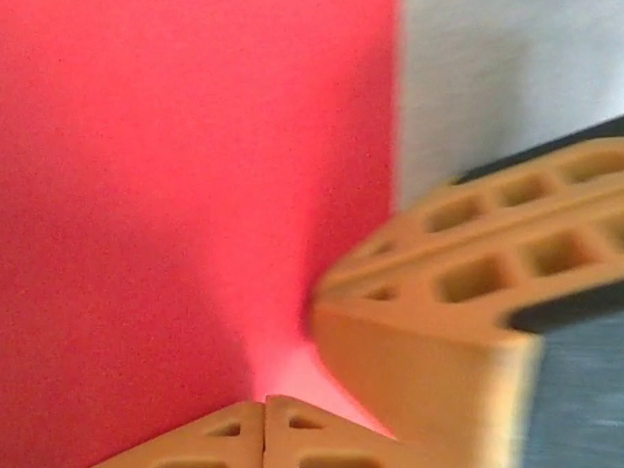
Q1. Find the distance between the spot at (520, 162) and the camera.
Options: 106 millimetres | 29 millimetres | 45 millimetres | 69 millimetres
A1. 106 millimetres

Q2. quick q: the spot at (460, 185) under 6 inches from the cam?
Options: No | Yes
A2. Yes

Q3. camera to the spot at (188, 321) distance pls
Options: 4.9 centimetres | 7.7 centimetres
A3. 7.7 centimetres

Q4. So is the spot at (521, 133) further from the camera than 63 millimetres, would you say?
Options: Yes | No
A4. Yes

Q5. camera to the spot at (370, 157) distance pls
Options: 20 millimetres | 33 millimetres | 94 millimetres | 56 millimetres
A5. 94 millimetres

